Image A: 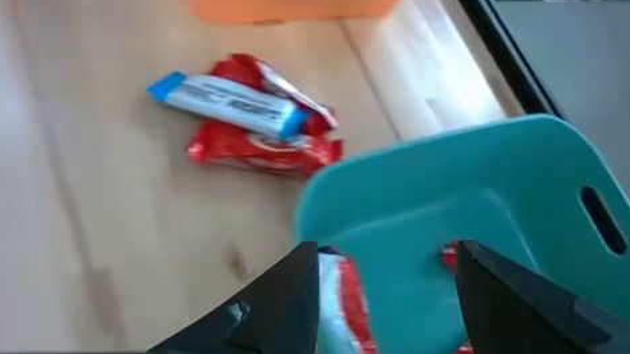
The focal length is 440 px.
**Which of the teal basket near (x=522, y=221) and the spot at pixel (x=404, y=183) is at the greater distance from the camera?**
the teal basket near (x=522, y=221)

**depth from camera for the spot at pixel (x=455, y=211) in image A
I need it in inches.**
11.7 in

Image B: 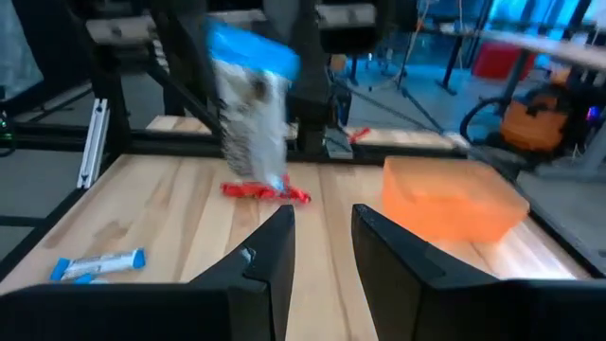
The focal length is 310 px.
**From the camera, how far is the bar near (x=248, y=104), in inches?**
4.9 in

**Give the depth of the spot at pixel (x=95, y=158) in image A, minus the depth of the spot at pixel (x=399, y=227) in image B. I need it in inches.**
6.5 in

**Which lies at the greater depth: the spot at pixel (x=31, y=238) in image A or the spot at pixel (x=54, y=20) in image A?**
the spot at pixel (x=54, y=20) in image A

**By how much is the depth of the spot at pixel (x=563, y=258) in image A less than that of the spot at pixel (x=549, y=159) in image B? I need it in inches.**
89.5 in

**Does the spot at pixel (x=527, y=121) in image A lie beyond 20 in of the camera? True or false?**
false

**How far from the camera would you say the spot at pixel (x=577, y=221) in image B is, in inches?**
74.6 in

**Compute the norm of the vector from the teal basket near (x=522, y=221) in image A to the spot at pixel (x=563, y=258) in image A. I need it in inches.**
1.5 in

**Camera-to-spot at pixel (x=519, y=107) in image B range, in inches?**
100.7 in

